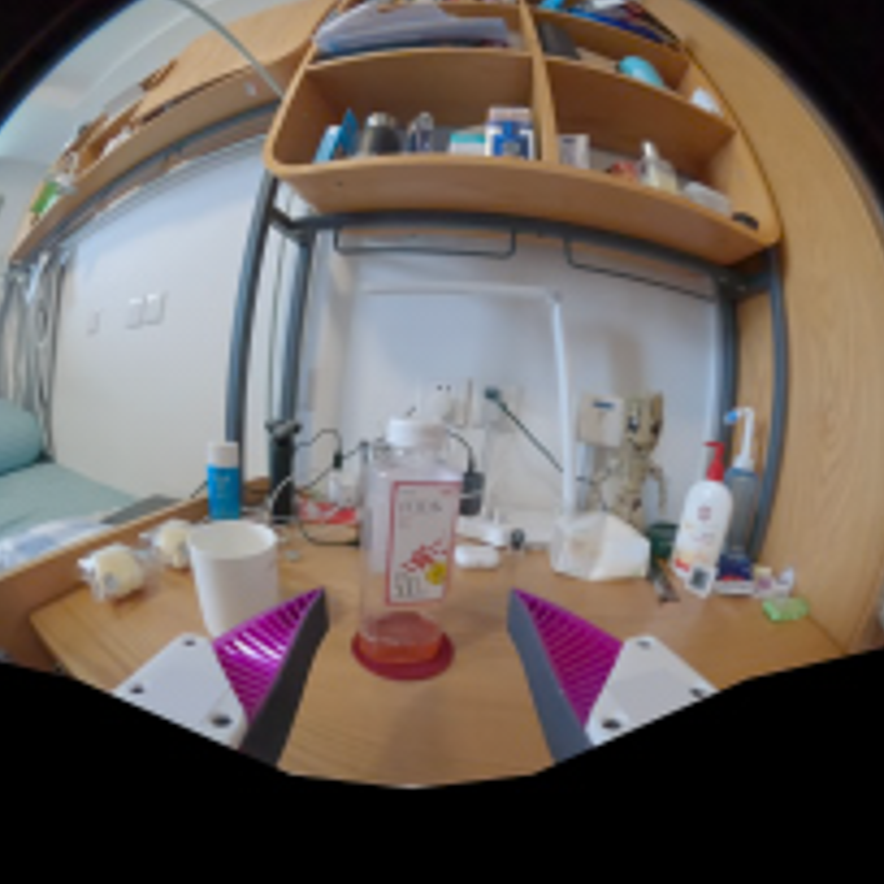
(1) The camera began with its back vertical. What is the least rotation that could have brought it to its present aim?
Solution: 8 deg
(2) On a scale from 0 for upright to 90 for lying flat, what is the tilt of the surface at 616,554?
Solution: 15 deg
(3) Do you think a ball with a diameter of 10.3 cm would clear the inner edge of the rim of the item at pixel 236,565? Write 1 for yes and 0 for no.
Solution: 0
